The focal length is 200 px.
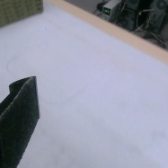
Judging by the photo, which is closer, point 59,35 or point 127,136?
point 127,136

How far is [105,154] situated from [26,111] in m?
0.191

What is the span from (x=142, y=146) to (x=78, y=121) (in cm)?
9.4

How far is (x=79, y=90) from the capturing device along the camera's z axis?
0.325 meters

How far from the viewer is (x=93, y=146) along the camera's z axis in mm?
258

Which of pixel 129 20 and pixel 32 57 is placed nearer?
pixel 32 57

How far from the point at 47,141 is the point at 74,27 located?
0.960 feet

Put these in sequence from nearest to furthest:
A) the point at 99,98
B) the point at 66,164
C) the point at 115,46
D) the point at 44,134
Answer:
the point at 66,164 < the point at 44,134 < the point at 99,98 < the point at 115,46

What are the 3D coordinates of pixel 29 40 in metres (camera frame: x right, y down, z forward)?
(-0.116, -0.091, 0.413)

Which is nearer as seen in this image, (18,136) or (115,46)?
(18,136)

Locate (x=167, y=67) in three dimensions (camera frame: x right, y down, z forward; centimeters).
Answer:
(16.5, -3.2, 38.0)

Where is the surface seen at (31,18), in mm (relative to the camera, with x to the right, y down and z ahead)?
(-130, -161, 478)

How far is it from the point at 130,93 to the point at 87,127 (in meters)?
0.099

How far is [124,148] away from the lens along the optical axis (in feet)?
0.852

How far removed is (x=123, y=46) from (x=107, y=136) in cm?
22.3

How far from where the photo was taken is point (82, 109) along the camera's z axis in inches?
11.79

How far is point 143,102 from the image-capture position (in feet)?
1.036

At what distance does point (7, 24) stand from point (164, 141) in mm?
401

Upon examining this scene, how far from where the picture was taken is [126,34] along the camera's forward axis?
48.5cm

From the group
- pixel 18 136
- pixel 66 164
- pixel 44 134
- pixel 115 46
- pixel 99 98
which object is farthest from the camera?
pixel 115 46

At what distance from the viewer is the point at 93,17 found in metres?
0.526

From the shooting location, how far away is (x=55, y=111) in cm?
29.4

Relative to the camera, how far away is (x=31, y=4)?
46.9cm
